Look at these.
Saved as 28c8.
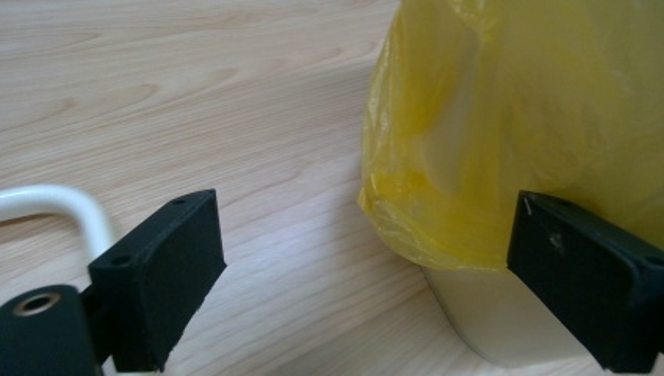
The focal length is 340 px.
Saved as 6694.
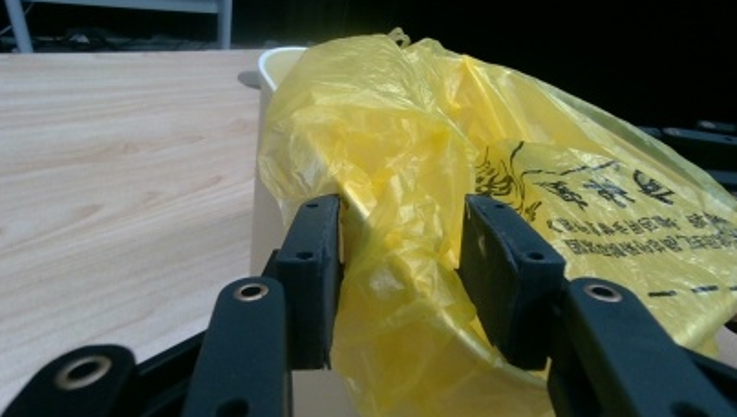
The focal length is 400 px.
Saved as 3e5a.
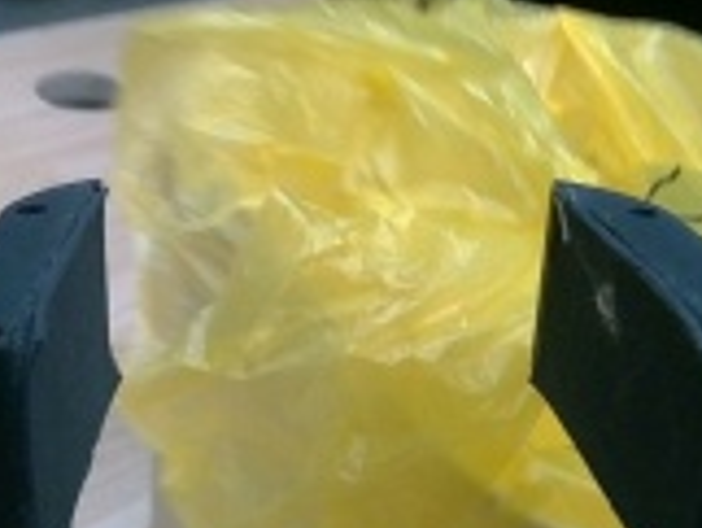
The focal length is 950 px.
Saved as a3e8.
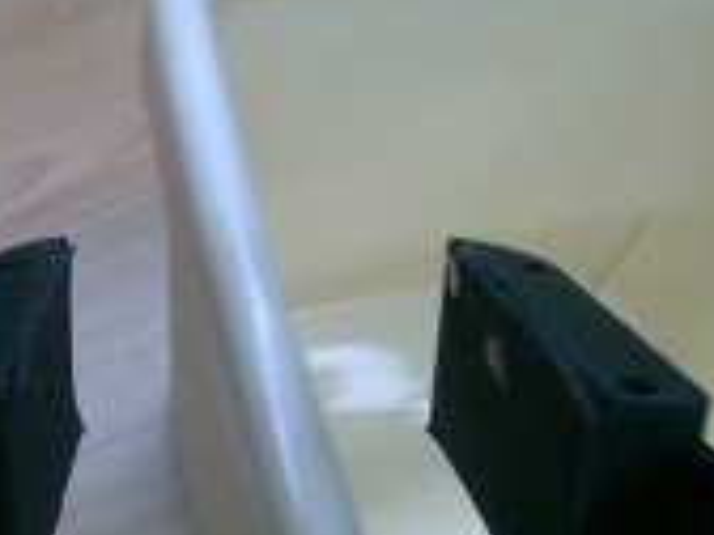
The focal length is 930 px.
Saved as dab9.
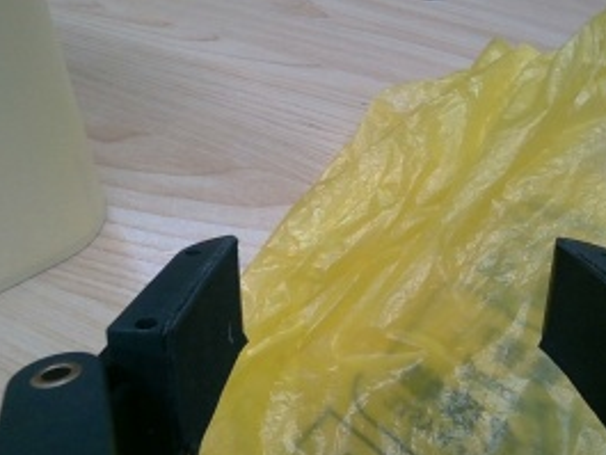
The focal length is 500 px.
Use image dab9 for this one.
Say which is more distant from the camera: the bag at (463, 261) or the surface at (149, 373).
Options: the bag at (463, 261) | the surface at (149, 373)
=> the bag at (463, 261)
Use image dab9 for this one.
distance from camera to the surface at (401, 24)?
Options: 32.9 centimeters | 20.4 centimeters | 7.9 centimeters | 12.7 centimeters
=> 32.9 centimeters
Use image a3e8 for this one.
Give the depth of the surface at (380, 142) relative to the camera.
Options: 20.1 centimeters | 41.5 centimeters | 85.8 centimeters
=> 20.1 centimeters
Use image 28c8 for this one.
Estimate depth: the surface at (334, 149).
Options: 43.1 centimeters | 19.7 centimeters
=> 19.7 centimeters
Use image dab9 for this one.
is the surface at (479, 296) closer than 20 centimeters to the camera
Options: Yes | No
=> Yes
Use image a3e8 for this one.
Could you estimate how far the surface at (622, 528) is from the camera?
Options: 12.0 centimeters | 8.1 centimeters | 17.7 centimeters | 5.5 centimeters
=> 8.1 centimeters
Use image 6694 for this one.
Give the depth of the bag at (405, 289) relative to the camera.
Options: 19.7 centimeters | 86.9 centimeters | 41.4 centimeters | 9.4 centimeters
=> 9.4 centimeters
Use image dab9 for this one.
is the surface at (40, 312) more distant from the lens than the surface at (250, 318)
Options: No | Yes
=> Yes
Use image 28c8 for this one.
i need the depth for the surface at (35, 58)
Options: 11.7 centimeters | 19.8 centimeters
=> 19.8 centimeters
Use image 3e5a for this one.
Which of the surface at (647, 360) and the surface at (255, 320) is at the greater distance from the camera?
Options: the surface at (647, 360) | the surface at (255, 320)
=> the surface at (255, 320)
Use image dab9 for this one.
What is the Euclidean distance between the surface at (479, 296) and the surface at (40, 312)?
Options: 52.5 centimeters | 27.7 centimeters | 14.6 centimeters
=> 14.6 centimeters
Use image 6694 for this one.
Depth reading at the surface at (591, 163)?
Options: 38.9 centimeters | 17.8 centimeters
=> 17.8 centimeters
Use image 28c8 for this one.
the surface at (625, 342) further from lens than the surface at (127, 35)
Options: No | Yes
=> No
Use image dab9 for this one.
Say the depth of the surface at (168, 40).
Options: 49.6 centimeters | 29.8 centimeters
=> 29.8 centimeters
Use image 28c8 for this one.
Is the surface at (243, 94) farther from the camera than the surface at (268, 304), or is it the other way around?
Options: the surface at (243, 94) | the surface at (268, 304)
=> the surface at (243, 94)
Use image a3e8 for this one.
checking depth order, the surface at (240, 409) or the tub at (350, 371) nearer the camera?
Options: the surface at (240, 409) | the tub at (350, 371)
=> the surface at (240, 409)
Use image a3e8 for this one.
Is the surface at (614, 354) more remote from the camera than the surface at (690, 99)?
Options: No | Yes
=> No
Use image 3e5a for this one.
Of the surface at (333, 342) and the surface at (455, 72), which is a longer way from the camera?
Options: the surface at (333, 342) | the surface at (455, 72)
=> the surface at (455, 72)
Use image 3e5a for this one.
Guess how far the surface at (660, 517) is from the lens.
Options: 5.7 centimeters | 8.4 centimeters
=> 8.4 centimeters
